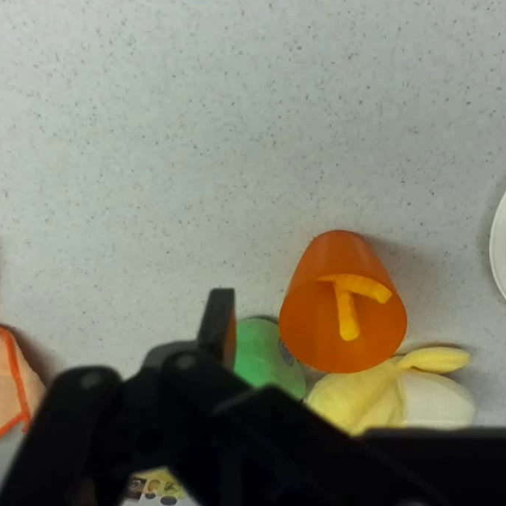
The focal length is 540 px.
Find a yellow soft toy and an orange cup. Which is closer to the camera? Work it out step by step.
Yellow soft toy: pixel (398, 393), depth ~ 40.6 cm
Orange cup: pixel (338, 254), depth ~ 34.7 cm
Depths: 34.7 < 40.6
Answer: orange cup
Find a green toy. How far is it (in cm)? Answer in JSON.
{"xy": [265, 363], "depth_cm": 39.1}
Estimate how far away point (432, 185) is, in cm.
37.1
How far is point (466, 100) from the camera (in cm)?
34.2
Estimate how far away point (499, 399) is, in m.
0.46
